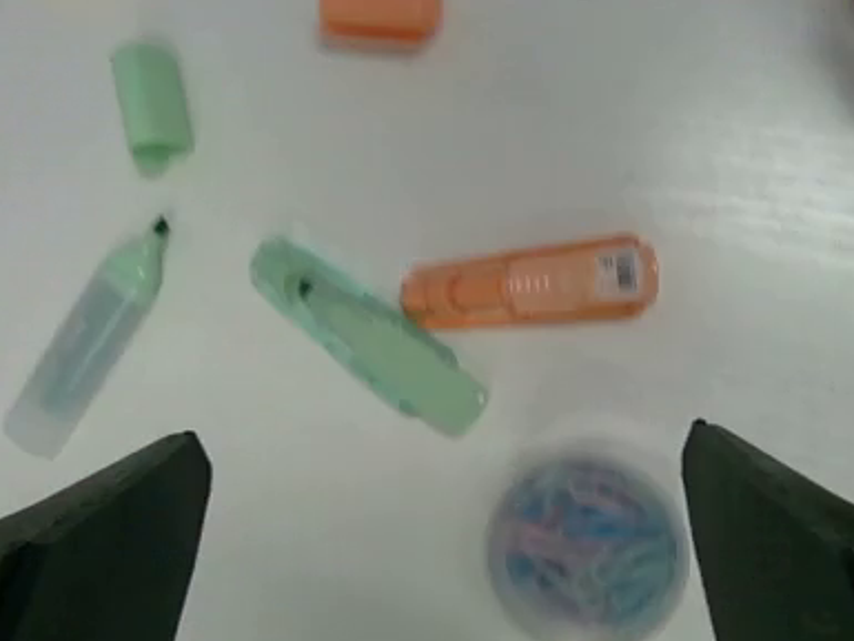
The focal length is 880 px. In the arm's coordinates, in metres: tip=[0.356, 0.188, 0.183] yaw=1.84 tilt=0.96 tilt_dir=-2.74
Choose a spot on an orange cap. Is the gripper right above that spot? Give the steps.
Orange cap: pixel (360, 12)
Where the gripper would land: (549, 423)
Offset right in the image ≈ -0.058 m
Offset up in the image ≈ 0.140 m
Image right, in the arm's axes = (cos(yaw), sin(yaw)) = (cos(1.84), sin(1.84)) = (-0.266, 0.964)
Image up, in the arm's axes = (-sin(yaw), cos(yaw)) = (-0.964, -0.266)
Move = offset right × image right + offset up × image up = -0.058 × (-0.266, 0.964) + 0.140 × (-0.964, -0.266) = (-0.120, -0.093) m
New position = tip + move = (0.356, 0.188) + (-0.120, -0.093) = (0.236, 0.095) m
Length of the move = √((-0.120)² + (-0.093)²) = 0.152 m
Lined up (within 0.02 m)? 0.152 ≥ 0.02, so no
